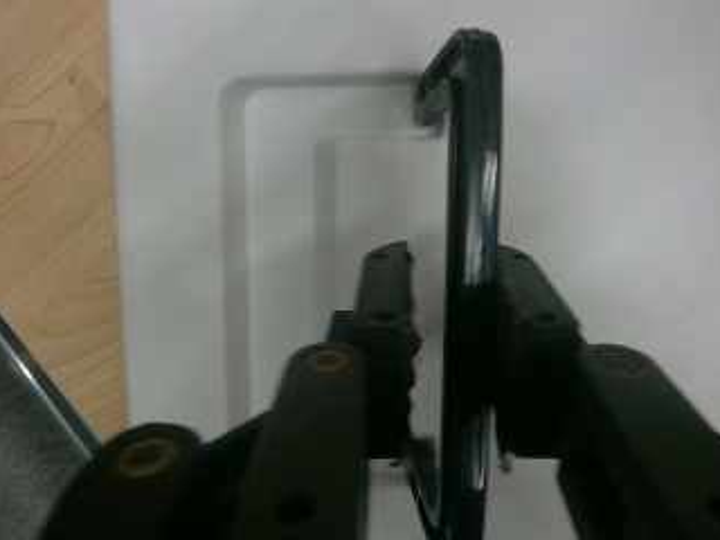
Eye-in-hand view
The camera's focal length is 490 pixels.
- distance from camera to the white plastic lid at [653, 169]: 5 inches
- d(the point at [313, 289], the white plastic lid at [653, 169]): 4 inches
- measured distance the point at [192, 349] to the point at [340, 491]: 4 inches
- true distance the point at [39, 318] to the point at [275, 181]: 4 inches
